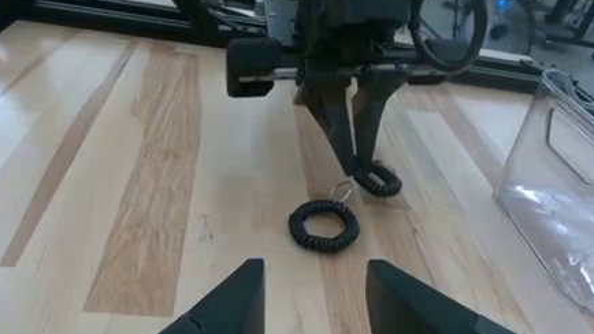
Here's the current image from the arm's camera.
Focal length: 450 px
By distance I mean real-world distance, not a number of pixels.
Straight-line distance, the spot at pixel (535, 215) to the spot at pixel (197, 268)? Round it.
10 inches

Straight-line distance, the spot at pixel (424, 141) to the spot at pixel (175, 81)? Round it.
10 inches

Compute the depth of the spot at pixel (314, 271) in camera coordinates. Round it.
11 inches

How far does the camera sit from the spot at pixel (487, 62)? Round it.
26 inches

Straight-line distance, the spot at pixel (86, 133) to the spot at pixel (314, 271)? Round it.
8 inches

i need the depth for the spot at pixel (86, 133)
Round it.
14 inches

